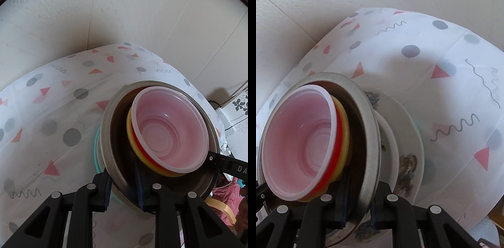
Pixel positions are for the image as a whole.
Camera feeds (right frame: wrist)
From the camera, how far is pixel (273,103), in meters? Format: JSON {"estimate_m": 0.327}
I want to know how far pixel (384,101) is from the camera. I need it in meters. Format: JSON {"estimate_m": 0.161}
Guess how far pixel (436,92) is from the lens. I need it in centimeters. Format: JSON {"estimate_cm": 18.1}
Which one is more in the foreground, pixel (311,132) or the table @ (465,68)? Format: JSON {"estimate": "pixel (311,132)"}
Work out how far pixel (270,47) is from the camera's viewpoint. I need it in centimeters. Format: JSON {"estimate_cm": 28.4}
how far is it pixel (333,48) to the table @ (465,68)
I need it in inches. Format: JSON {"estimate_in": 11.4}
